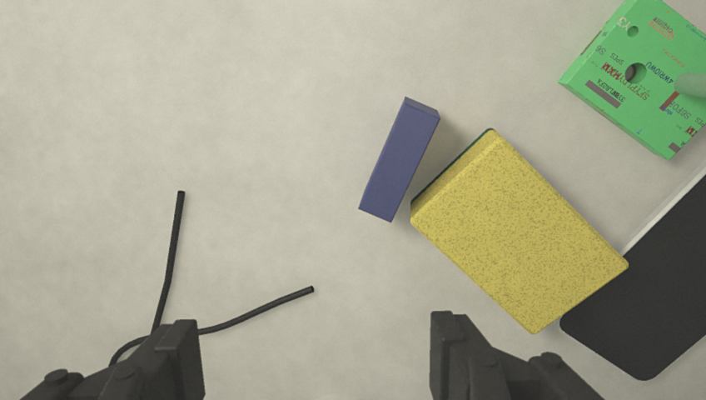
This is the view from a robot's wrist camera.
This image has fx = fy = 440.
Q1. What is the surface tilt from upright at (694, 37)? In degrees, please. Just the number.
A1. 90

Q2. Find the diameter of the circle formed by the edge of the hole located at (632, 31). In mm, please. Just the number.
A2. 5

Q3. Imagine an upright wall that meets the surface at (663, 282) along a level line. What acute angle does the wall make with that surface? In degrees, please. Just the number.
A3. 90

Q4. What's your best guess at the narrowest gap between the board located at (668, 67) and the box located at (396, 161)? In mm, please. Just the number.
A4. 65

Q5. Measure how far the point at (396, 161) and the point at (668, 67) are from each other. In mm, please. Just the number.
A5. 140

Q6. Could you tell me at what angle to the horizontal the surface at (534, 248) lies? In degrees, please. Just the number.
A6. 0

